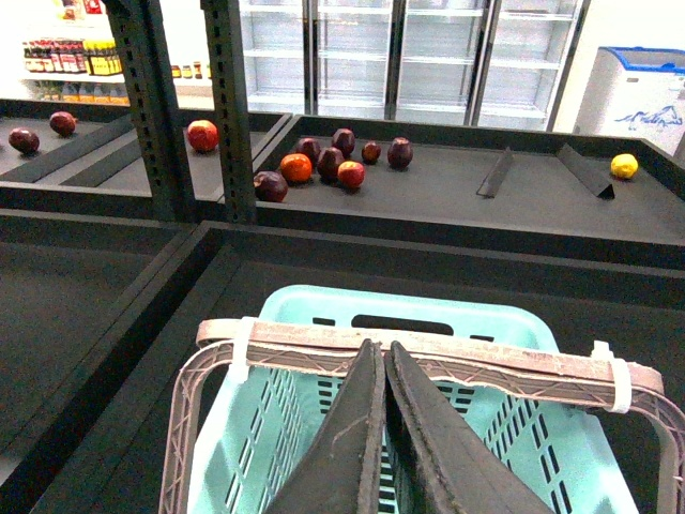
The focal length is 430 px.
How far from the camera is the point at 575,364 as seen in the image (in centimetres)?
23.0

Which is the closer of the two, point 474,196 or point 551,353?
point 551,353

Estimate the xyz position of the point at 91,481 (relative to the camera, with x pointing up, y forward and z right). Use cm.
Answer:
(-24.1, 46.4, -27.5)

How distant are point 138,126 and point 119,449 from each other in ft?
1.791

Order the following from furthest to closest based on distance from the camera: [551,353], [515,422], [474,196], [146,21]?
[474,196], [146,21], [515,422], [551,353]

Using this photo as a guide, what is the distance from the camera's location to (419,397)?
0.077 meters

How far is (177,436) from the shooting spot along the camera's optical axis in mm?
247

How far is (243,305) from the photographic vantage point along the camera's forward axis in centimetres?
73.4

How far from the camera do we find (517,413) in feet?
1.358

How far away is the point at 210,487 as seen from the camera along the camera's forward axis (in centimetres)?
29.1

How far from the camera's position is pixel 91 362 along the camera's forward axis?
0.548 meters

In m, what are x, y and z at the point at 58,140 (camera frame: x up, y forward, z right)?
(0.422, 1.474, -0.989)

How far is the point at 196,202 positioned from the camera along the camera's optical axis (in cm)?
91.9

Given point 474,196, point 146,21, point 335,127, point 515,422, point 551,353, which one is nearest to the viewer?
point 551,353

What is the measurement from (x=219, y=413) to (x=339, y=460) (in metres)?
0.289

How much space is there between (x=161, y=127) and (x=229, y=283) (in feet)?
1.012

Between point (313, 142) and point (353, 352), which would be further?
point (313, 142)

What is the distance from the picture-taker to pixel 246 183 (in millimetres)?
813

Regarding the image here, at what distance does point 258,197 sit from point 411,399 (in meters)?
1.005

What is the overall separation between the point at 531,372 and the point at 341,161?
1.042 m

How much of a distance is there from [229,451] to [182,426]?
0.093 m

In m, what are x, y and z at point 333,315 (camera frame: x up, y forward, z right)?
(-0.057, 0.460, -0.009)
